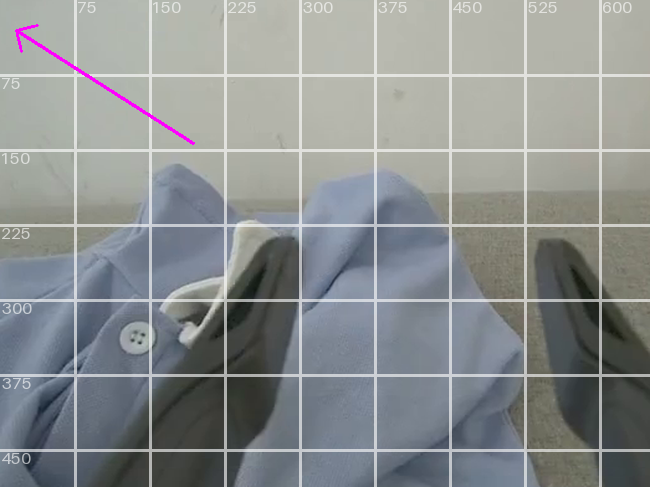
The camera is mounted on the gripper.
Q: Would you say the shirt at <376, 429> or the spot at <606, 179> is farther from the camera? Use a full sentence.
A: For the shirt at <376, 429> versus the spot at <606, 179>, the deeper object is the spot at <606, 179>.
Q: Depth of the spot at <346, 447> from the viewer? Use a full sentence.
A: Relative to the camera, the spot at <346, 447> sits at a depth of 219 millimetres.
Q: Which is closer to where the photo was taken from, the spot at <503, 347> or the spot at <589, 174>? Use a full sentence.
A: Comparing the spot at <503, 347> with the spot at <589, 174>, the nearer to the camera is the spot at <503, 347>.
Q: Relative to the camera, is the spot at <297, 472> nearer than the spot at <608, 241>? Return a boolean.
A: true
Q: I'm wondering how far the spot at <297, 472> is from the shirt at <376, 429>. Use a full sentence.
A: Measured point to point, the shirt at <376, 429> and the spot at <297, 472> are 29 millimetres apart.
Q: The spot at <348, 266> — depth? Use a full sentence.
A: Relative to the camera, the spot at <348, 266> sits at a depth of 263 millimetres.
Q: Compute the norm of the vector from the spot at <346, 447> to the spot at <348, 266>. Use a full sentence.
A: A straight line from the spot at <346, 447> to the spot at <348, 266> would be 74 millimetres long.
